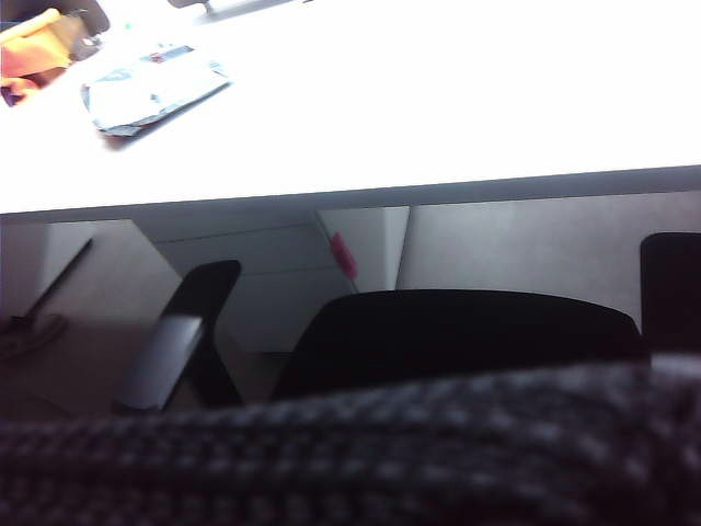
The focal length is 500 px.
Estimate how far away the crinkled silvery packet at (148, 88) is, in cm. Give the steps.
True span ~ 21.2 cm
Edges: (91, 117), (208, 59)
Span in the image = sqrt((208 - 91)**2 + (117 - 59)**2) = 131 px
Distance = focal length * true span / span in the image = 500 * 21.2 / 131 = 80.9 cm
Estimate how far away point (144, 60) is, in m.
0.889
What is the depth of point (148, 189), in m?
0.640
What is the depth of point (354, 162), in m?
0.514
